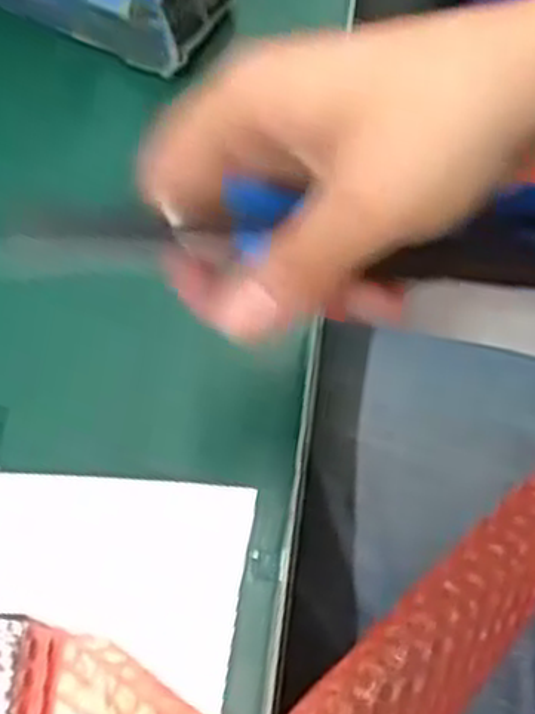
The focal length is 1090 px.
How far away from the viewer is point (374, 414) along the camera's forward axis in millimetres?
525

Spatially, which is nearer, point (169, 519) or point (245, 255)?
point (245, 255)

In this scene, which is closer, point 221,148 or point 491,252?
point 221,148

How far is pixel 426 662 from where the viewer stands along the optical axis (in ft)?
1.118

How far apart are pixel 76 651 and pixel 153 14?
0.253m

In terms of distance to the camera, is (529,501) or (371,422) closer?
(529,501)

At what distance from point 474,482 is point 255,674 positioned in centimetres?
17.9

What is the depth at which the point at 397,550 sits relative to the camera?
511 millimetres

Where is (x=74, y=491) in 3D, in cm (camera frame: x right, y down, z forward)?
(-6.8, 4.8, 39.4)

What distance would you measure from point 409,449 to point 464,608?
6.26 inches

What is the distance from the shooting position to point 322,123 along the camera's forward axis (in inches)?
12.12

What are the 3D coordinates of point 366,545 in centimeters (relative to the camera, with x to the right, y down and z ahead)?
(4.7, 9.1, 51.9)

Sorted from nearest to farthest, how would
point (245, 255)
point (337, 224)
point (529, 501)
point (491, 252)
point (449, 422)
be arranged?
point (337, 224)
point (245, 255)
point (491, 252)
point (529, 501)
point (449, 422)

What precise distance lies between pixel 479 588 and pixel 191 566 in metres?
0.099

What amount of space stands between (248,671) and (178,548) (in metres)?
0.052

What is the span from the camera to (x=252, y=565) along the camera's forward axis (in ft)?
1.221

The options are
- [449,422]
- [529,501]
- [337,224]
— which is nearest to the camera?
[337,224]

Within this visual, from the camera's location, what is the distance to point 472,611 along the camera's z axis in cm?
35.8

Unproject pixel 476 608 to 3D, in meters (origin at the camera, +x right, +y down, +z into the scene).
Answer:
(0.070, 0.084, 0.359)

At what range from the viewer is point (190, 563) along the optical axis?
380 millimetres

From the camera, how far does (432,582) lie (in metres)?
0.366

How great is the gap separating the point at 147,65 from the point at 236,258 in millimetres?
188

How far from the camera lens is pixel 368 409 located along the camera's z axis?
0.525m
